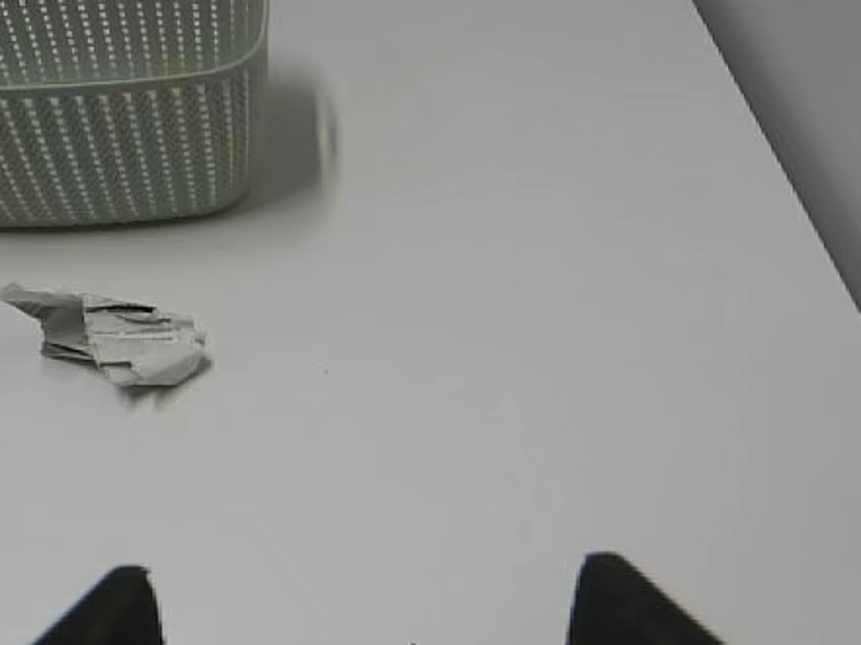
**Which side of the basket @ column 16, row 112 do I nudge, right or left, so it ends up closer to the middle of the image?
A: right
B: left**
B

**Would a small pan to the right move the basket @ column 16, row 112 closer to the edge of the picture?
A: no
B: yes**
B

